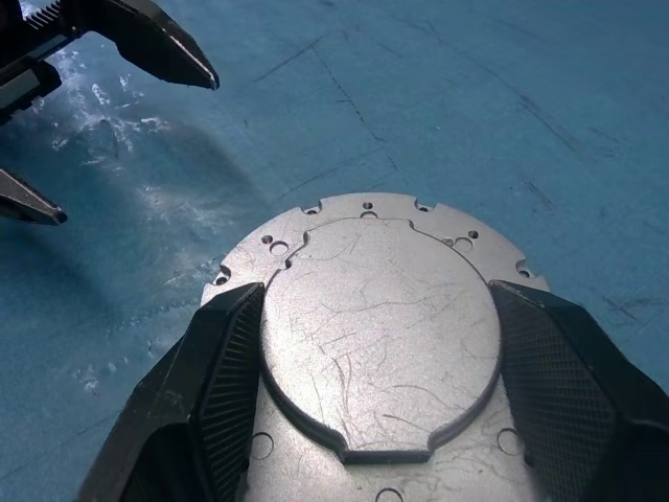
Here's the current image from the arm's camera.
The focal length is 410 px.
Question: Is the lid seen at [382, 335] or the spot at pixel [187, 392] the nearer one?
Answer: The spot at pixel [187, 392]

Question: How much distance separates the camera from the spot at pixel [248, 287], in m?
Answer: 0.100 m

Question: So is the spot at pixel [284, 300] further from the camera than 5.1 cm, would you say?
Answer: Yep

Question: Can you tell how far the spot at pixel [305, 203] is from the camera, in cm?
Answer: 17.5 cm

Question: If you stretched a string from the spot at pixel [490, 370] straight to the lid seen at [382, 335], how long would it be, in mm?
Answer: 24 mm

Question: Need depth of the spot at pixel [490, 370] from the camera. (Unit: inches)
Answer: 3.4 in

